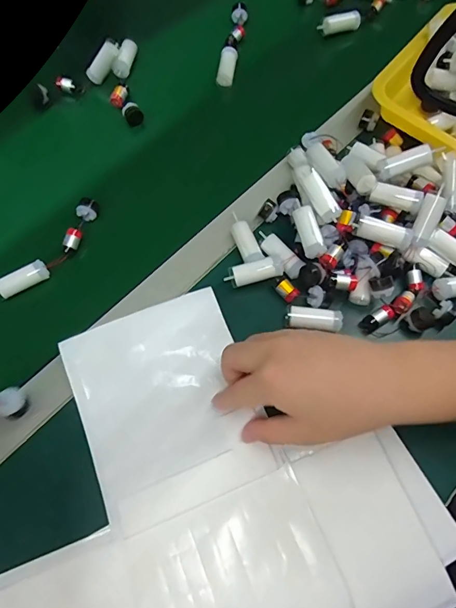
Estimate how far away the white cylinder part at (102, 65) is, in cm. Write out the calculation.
Edge pixels: (116, 42), (90, 82)
Physical size ≈ 5.9 cm
Size in the image = sqrt((116 - 90)^2 + (82 - 42)^2) = 48 px
Focal length ≈ 410 px
Depth = focal length * physical size / size in the image = 410 * 5.9 / 48 = 50.4 cm
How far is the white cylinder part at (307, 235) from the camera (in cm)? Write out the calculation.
Edge pixels: (300, 206), (318, 258)
Physical size ≈ 5.2 cm
Size in the image = sqrt((318 - 300)^2 + (258 - 206)^2) = 55 px
Depth = focal length * physical size / size in the image = 410 * 5.2 / 55 = 38.8 cm
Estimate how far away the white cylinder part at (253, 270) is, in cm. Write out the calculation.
Edge pixels: (223, 280), (282, 264)
Physical size ≈ 5.9 cm
Size in the image = sqrt((282 - 223)^2 + (280 - 264)^2) = 61 px
Depth = focal length * physical size / size in the image = 410 * 5.9 / 61 = 39.7 cm
